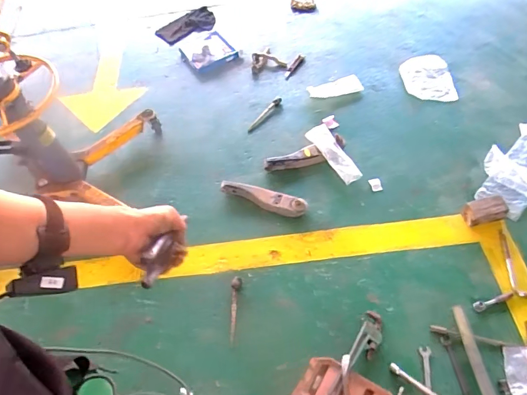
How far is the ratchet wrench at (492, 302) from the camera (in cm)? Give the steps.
Opposite edges: (473, 309), (512, 292)
Actual size across the view ≈ 14.0 cm
Apparent size = √((512 − 473)² + (309 − 292)²) = 43 px
Focal length ≈ 400 px
Distance from the camera = focal length × actual size ÷ apparent size = 400 × 14.0 ÷ 43 = 130.2 cm
